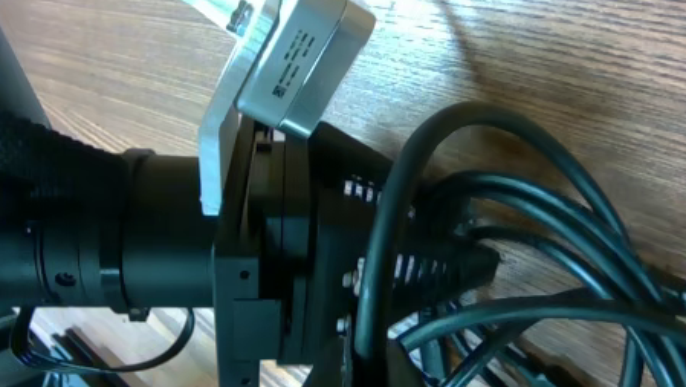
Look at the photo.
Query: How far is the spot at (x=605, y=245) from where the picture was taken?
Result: 14.8cm
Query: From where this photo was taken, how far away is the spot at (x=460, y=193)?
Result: 19.5cm
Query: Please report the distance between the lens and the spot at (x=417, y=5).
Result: 22.1cm
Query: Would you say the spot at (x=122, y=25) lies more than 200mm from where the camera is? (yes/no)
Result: yes
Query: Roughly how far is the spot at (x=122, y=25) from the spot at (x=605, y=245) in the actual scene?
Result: 36.3cm
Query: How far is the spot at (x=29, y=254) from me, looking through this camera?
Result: 15.4cm
